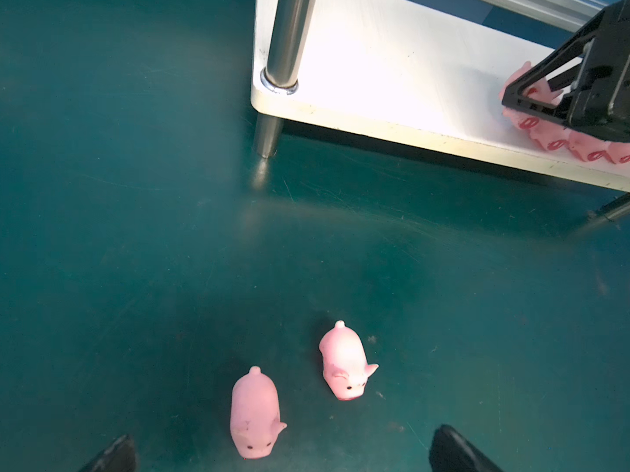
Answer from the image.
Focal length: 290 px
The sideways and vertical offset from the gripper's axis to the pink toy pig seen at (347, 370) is 0.046 meters right and 0.055 meters down.
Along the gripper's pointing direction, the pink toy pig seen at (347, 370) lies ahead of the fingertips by 0.087 meters.
